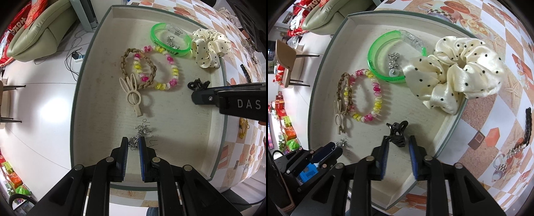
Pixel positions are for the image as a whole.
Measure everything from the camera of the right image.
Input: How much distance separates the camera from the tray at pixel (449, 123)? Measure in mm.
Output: 99 millimetres
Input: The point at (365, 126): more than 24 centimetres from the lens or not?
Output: Nope
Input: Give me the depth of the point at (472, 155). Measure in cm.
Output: 11.1 centimetres
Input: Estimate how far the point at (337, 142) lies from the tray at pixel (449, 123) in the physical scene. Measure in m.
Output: 0.183 metres
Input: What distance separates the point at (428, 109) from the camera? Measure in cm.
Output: 12.0 centimetres
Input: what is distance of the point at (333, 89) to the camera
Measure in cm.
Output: 15.5 centimetres
